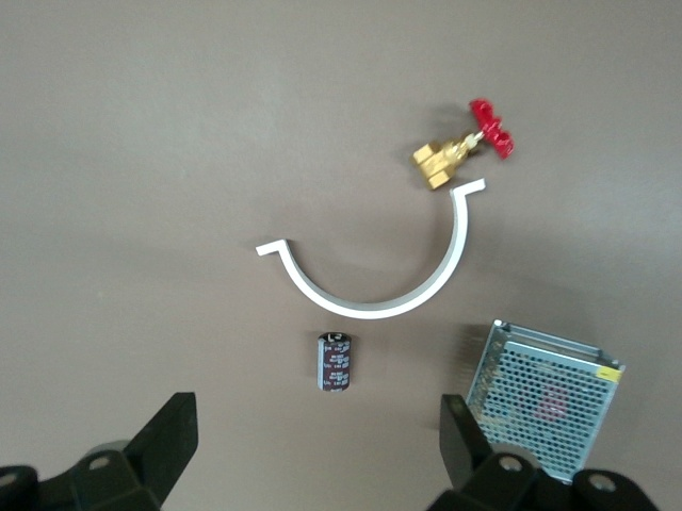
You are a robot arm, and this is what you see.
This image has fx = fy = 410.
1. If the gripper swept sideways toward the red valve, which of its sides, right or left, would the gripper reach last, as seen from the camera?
right
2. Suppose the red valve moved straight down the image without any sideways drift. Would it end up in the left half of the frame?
no
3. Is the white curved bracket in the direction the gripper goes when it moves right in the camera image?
yes
